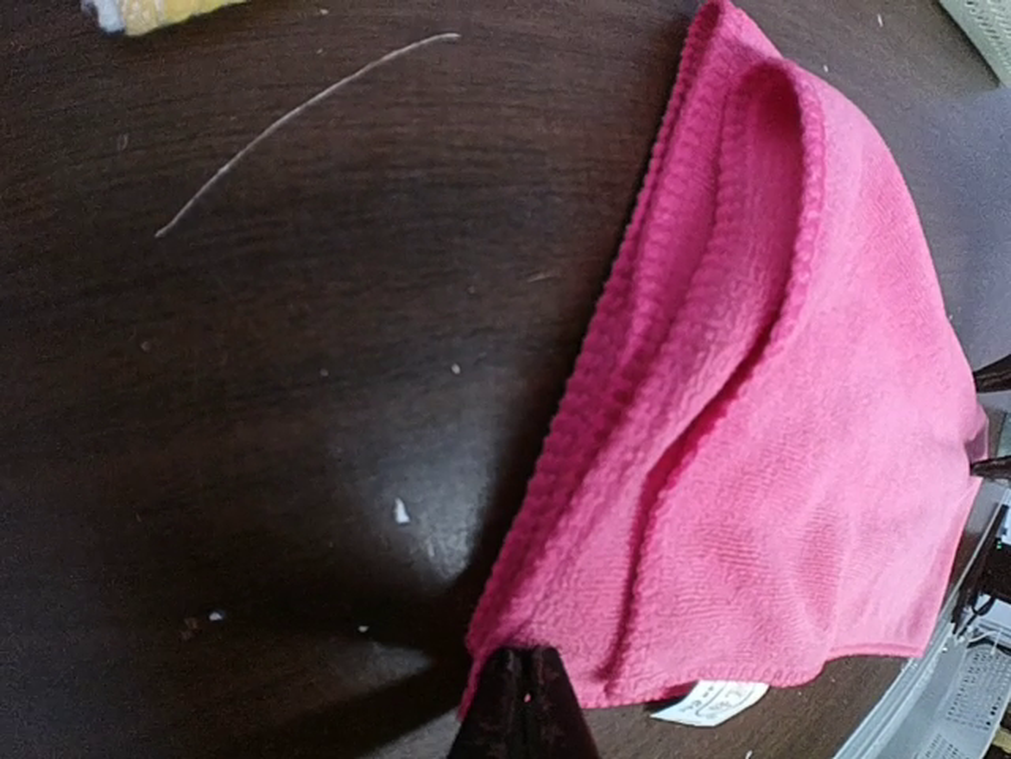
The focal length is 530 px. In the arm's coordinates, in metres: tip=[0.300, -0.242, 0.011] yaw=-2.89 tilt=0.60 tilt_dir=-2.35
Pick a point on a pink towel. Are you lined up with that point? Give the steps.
Pink towel: pixel (790, 427)
Where the gripper would land if lowered straight down: (513, 660)
Gap right in the picture ≈ 0.067 m
Gap up in the picture ≈ 0.043 m
Picture right, in the arm's axes = (cos(yaw), sin(yaw)) = (cos(-2.89), sin(-2.89)) = (-0.969, -0.249)
Picture up, in the arm's axes = (-sin(yaw), cos(yaw)) = (0.249, -0.969)
Move = gap right * picture right + gap up * picture up = 0.067 * (-0.969, -0.249) + 0.043 * (0.249, -0.969) = (-0.054, -0.058) m
Goal = tip + move = (0.300, -0.242) + (-0.054, -0.058) = (0.246, -0.300) m
Length of the move = sqrt((-0.054)^2 + (-0.058)^2) = 0.079 m
Lined up (within 0.02 m)? 0.079 >= 0.02, so no
